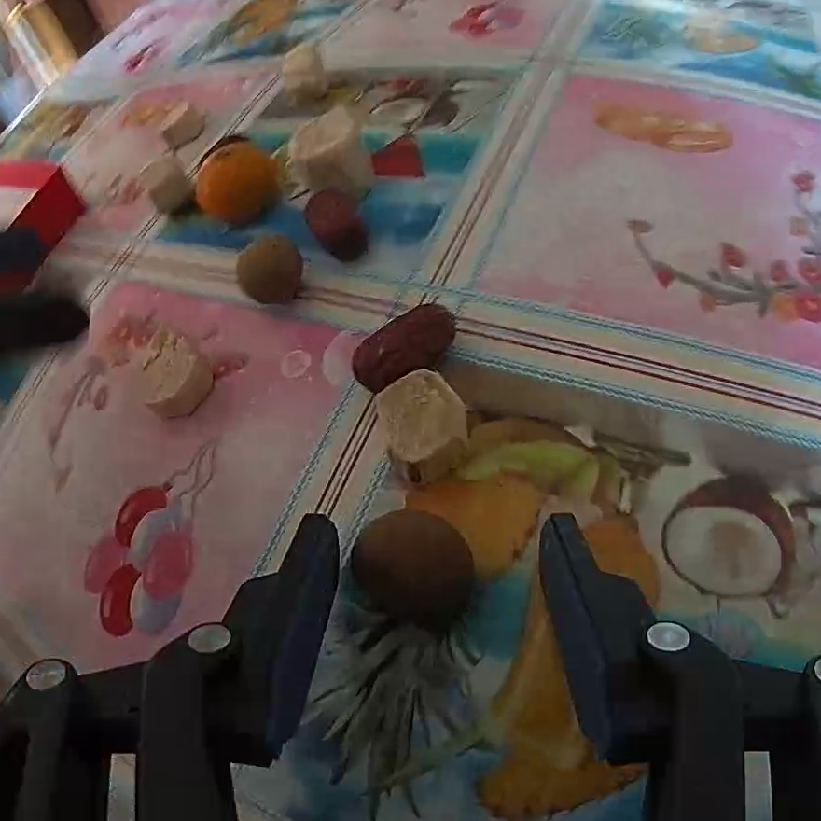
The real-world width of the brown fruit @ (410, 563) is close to 0.027m.
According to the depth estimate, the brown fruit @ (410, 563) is 0.118m from the camera.
